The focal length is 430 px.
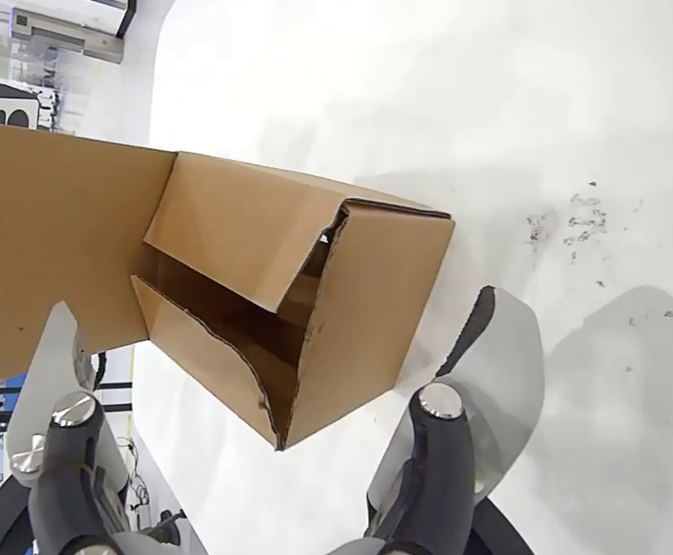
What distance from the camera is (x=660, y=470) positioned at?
0.403ft

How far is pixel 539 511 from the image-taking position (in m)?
0.148

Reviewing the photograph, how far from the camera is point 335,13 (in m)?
0.262

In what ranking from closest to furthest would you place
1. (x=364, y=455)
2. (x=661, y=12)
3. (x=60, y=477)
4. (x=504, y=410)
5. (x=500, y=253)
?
(x=60, y=477)
(x=504, y=410)
(x=661, y=12)
(x=500, y=253)
(x=364, y=455)

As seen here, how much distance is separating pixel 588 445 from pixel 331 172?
7.29 inches

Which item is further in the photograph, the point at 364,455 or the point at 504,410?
the point at 364,455

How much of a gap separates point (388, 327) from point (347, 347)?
0.026m

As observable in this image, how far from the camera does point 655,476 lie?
0.123m

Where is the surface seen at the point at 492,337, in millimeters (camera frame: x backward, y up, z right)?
(-101, -14, 33)

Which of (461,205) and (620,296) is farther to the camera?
(461,205)

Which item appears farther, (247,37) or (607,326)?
(247,37)

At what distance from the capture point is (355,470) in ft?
0.735

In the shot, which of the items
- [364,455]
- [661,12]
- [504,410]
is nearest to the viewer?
[504,410]

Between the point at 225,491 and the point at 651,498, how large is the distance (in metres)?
0.318

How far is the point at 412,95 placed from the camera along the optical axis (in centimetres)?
20.8

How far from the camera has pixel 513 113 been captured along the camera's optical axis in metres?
0.166

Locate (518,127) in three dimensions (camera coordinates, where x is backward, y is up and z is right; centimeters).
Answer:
(-16.4, 5.4, 6.3)

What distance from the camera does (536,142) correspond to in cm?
15.9

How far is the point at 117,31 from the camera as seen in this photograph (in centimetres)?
291.1

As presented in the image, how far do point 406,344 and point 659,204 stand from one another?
10.3 cm

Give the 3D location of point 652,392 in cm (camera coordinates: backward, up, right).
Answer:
(-12.6, -3.1, 8.5)

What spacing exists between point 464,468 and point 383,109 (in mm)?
190

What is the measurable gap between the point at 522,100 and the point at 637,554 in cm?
14.7
